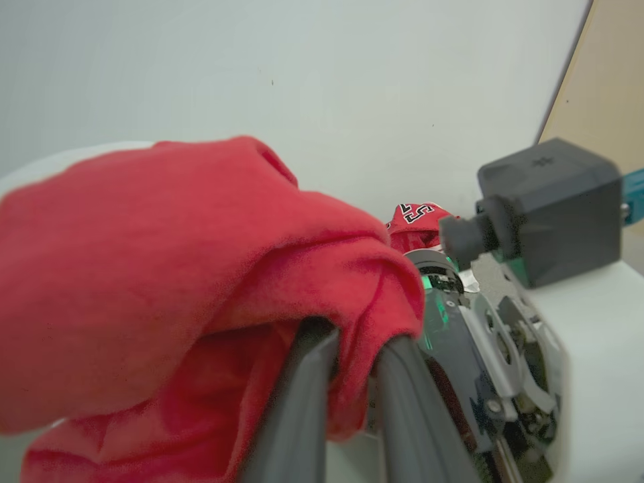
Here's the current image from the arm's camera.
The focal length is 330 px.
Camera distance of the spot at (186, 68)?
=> About 53.8 centimetres.
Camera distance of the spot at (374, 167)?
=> About 89.8 centimetres.
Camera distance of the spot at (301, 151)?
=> About 73.7 centimetres.
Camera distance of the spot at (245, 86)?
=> About 60.8 centimetres.
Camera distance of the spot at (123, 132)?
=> About 52.0 centimetres.
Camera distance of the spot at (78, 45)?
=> About 44.9 centimetres.
